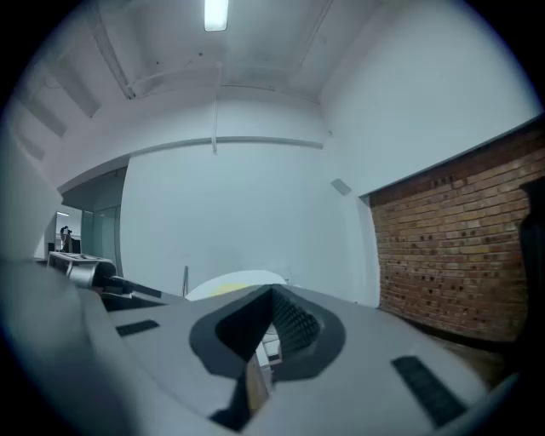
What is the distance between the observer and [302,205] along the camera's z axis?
122.2 centimetres

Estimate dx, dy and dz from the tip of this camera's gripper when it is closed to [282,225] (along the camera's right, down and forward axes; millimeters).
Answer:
(86, 1, 1032)

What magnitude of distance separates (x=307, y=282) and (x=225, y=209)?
989mm

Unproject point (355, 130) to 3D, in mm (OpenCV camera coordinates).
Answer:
(892, -963, 1093)

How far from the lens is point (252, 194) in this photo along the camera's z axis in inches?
44.36

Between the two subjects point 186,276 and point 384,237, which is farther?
point 384,237

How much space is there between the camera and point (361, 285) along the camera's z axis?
111.3 centimetres

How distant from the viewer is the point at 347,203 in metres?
1.329

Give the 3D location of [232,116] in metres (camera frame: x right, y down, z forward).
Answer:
(-0.463, -1.154, 1.175)

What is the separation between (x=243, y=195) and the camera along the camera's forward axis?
110.7cm

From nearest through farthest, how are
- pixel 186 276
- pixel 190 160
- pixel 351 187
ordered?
pixel 186 276 → pixel 190 160 → pixel 351 187

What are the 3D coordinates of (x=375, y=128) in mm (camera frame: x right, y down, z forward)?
(968, -868, 877)

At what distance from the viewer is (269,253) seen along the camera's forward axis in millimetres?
1068

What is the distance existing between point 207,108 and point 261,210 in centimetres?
139.0

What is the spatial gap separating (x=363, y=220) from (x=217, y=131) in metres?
1.764

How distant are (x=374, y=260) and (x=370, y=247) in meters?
0.148

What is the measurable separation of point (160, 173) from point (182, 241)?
710 mm

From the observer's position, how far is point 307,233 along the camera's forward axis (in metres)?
1.180

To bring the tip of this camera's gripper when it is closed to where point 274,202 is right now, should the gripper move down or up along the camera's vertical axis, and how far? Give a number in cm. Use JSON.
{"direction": "up", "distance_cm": 20.8}

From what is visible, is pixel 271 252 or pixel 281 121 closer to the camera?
pixel 271 252

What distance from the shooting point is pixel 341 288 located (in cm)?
116.3

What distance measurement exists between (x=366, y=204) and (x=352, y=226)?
0.292 m

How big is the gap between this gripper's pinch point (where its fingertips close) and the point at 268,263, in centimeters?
99.9

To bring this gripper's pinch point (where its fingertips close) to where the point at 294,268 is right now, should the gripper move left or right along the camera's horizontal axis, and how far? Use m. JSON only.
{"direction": "right", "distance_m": 0.191}

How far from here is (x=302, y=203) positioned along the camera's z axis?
122.5 centimetres

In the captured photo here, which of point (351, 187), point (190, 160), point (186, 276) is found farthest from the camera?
point (351, 187)
